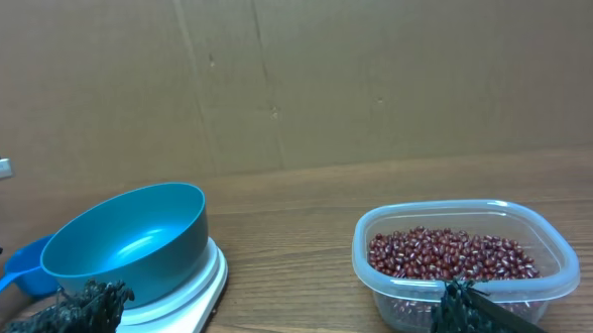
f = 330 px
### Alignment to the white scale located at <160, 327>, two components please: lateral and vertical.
0.117m to the left / 0.184m down

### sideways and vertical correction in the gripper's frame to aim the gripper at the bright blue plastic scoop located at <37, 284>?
0.309m to the left / 0.216m down

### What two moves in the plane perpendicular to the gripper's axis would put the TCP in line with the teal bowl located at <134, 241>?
0.189m to the left / 0.170m down

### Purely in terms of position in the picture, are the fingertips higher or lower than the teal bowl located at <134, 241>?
Lower

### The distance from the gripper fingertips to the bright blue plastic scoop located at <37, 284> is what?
Around 0.447m

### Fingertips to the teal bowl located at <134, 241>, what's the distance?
Around 0.370m

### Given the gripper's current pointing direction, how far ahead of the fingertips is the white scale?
Around 0.150m

